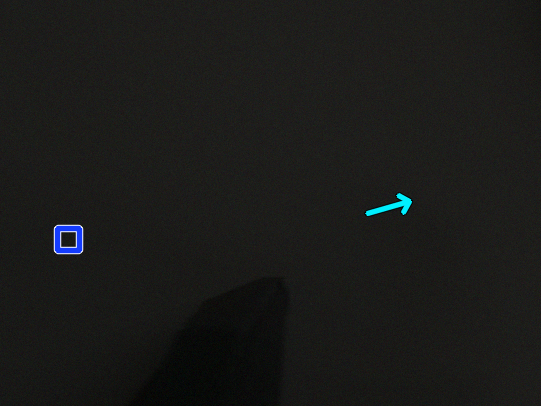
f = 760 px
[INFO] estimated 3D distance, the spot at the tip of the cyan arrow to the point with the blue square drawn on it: 5.2 centimeters.
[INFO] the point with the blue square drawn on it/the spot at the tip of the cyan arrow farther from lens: The spot at the tip of the cyan arrow.
